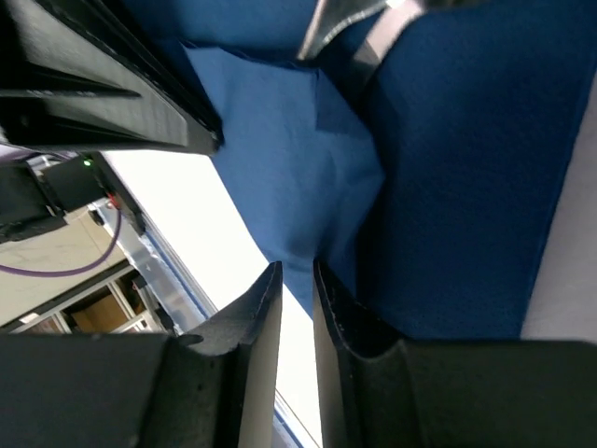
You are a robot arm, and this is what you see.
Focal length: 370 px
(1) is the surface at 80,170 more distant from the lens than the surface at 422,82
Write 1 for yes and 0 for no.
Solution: 1
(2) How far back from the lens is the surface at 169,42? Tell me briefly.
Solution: It's 146 millimetres away.
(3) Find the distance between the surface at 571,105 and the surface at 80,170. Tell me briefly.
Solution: ~503 millimetres
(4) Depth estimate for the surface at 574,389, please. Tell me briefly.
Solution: About 31 millimetres from the camera.
